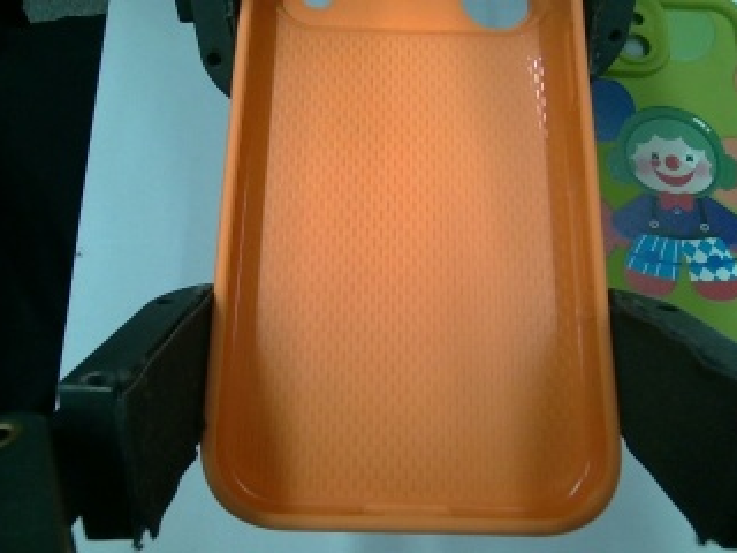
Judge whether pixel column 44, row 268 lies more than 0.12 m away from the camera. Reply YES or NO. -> YES
